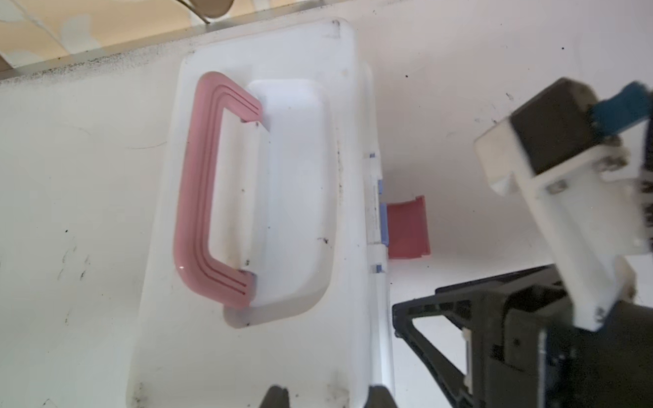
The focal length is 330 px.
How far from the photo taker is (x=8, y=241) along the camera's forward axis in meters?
0.36

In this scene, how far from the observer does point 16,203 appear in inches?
14.82

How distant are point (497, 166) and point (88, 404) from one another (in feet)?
1.25

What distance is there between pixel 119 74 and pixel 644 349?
0.54 meters

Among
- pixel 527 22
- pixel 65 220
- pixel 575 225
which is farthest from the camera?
pixel 527 22

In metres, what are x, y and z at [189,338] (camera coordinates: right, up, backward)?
(-0.069, -0.063, -0.163)

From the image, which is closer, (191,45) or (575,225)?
(575,225)

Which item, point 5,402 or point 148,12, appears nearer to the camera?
point 5,402

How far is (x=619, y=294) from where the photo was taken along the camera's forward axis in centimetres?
13.0

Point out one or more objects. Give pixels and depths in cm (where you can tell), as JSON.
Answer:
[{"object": "white lid", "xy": [163, 332], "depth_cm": 16.7}, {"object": "red latch", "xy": [407, 227]}, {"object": "pink handle", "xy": [199, 189], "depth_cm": 16.4}]

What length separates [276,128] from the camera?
0.21 meters

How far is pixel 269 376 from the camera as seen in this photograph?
14.8 centimetres

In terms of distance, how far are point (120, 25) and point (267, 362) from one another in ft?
1.60

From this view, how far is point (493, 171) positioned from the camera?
157 millimetres

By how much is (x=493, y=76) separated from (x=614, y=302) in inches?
12.78

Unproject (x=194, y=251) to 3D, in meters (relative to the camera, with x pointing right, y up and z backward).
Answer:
(-0.062, -0.021, -0.156)

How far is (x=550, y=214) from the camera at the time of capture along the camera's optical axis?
0.452 feet

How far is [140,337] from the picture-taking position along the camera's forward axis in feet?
0.55
